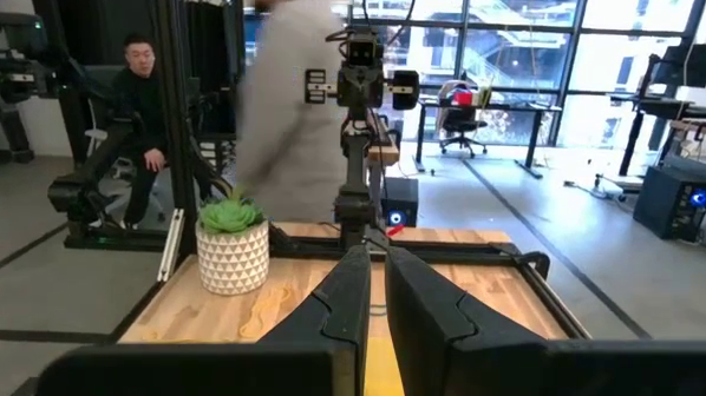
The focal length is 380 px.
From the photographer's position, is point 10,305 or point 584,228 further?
point 584,228

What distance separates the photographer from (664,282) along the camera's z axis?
2.610 metres

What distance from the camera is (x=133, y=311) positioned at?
64.1 cm

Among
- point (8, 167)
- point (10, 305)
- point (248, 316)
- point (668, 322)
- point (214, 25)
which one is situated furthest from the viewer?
point (8, 167)

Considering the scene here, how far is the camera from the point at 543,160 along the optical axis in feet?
15.811

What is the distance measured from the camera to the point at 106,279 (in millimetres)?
2174

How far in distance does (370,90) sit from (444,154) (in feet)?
15.640

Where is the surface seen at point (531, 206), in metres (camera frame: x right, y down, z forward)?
(1.753, 0.087, 3.782)

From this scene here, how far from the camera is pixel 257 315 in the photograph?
654mm

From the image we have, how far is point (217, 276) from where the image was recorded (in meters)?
0.690

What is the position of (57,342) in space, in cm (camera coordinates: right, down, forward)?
(-133.9, 65.4, 169.7)

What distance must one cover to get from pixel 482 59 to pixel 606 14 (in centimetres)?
136.4

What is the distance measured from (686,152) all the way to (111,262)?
15.582 feet

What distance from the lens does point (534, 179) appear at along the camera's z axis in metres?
4.554

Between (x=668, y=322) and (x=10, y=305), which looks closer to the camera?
(x=10, y=305)

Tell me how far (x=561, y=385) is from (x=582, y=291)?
2.907 metres

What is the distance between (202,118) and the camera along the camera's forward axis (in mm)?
2018

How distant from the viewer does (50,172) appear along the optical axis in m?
3.891

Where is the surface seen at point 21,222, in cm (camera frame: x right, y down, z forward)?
(-249.2, 18.2, 282.8)

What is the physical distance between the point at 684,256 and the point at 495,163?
7.609ft

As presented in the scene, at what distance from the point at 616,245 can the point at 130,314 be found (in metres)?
3.527

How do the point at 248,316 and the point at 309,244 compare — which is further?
the point at 309,244

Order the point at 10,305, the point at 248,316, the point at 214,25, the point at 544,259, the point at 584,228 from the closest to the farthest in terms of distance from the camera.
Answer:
the point at 248,316, the point at 544,259, the point at 10,305, the point at 214,25, the point at 584,228
